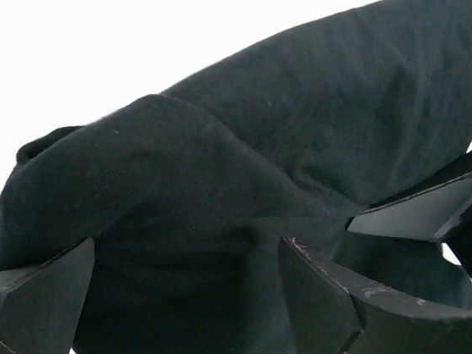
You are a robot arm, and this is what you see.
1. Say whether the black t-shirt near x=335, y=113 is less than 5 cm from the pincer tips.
No.
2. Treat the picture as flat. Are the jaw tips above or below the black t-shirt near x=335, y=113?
Below.
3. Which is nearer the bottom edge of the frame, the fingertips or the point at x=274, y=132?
The fingertips.
